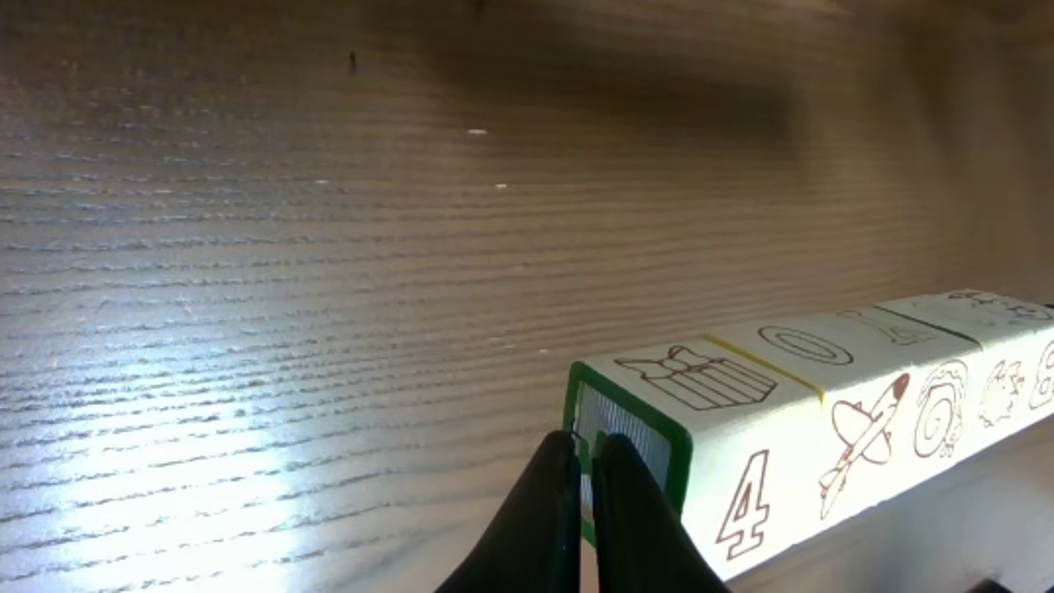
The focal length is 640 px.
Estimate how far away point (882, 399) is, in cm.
12.3
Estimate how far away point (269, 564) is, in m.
0.176
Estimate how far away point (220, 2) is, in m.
0.142
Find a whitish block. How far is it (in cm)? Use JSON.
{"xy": [791, 417], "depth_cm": 10.6}
